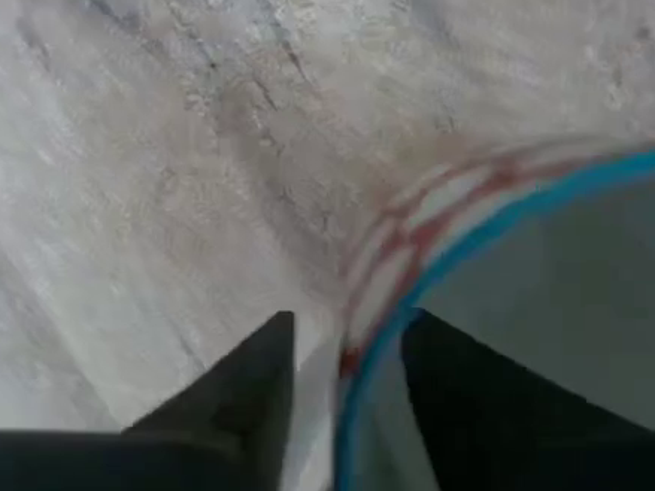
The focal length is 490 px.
More than 0.3 m between the camera and point (x=561, y=27)? Answer yes or no.
=> No.
What's the length of the vector from point (x=8, y=333) to point (x=563, y=420)? (Unit: m)
=> Approximately 0.173 m.
Quick check: how far is point (x=599, y=282) from point (x=561, y=27)? (Unit: m)
=> Approximately 0.079 m.
How far from the camera would you say point (x=546, y=73) is? (Unit: m)
=> Approximately 0.152 m.
Estimate how far point (x=546, y=73) lies from point (x=252, y=369) in the physical scene. (Unit: m)
=> Approximately 0.132 m.
how far away is point (x=563, y=420) from the camera in this shot
(Unit: m)
=> Approximately 0.061 m.
Depth-wise, which is further back, point (x=252, y=369) or point (x=8, y=333)?
=> Point (x=8, y=333).
